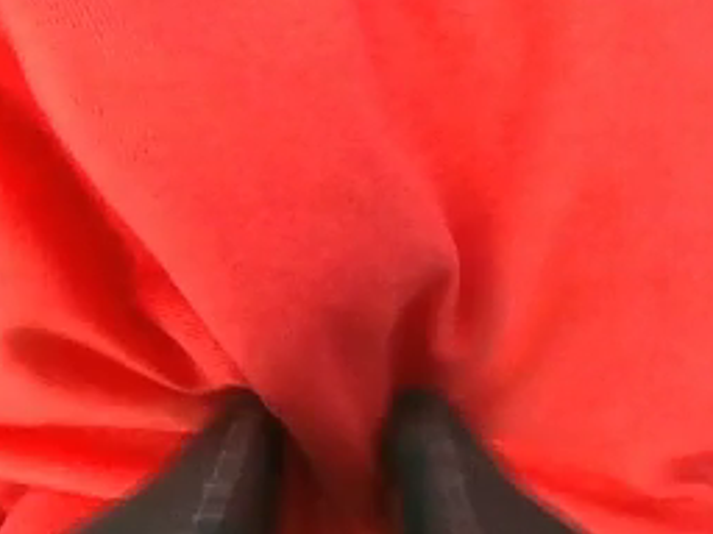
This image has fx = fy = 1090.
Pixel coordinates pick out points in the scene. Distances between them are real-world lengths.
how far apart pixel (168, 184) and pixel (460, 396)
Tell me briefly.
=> Close to 0.049 meters.
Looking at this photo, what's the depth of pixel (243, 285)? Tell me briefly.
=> Estimated at 0.134 meters.
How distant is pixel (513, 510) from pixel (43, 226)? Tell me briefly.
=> About 0.074 meters apart.
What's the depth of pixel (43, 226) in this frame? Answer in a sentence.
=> The camera is 0.140 meters from pixel (43, 226).
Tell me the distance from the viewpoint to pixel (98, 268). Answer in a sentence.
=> It's roughly 0.143 meters from the lens.
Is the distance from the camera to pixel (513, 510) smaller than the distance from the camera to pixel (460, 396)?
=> yes
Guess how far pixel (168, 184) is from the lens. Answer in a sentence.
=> I'd say 0.133 meters.
